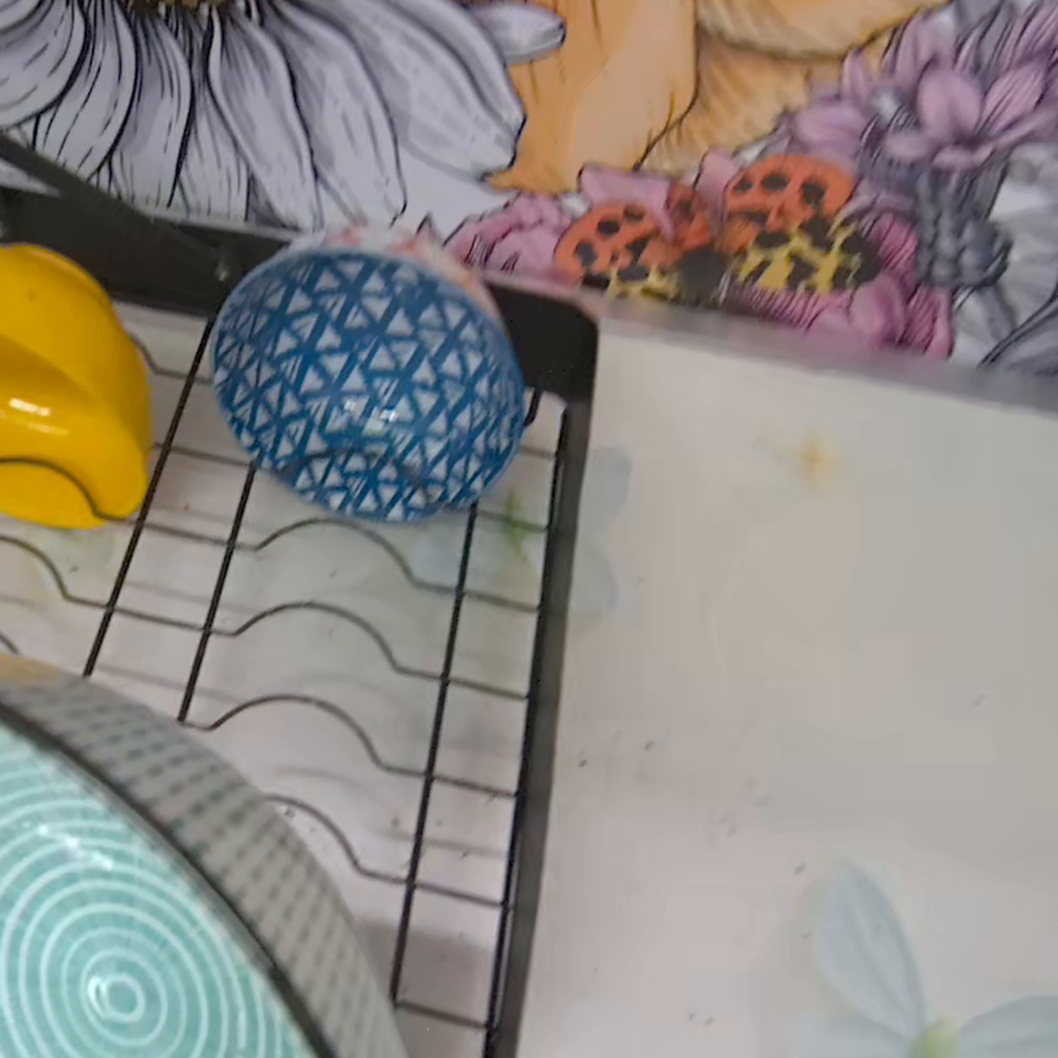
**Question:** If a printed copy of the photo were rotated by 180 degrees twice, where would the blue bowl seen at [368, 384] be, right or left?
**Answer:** left

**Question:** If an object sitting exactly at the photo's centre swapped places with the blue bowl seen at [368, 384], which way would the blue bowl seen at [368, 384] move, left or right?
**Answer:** right

